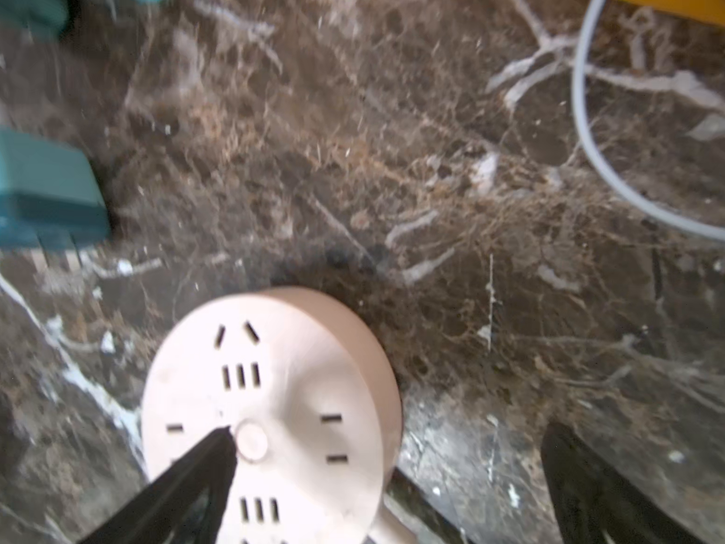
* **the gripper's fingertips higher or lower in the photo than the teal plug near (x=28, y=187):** lower
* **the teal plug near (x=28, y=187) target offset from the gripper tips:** left 15.4cm, up 5.3cm, forward 7.5cm
